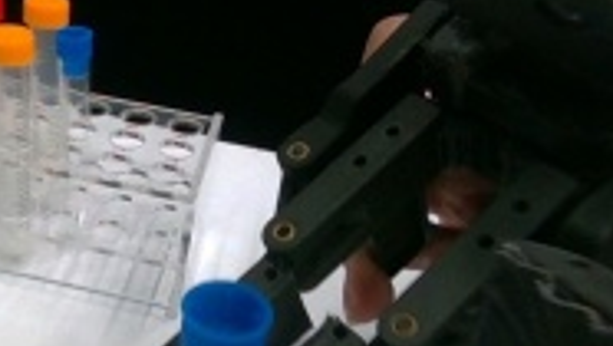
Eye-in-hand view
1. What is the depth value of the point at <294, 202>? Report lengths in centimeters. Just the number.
16.8
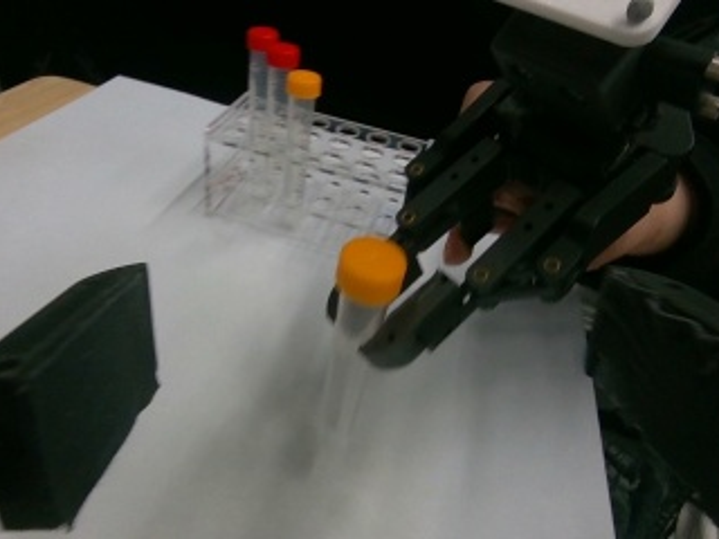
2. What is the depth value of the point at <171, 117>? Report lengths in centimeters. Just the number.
48.1
